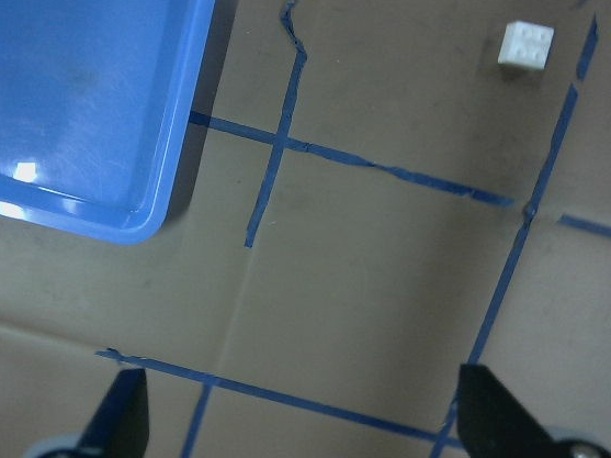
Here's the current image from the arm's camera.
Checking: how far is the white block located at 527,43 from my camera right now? around 41.8 centimetres
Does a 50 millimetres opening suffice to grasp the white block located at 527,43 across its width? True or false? true
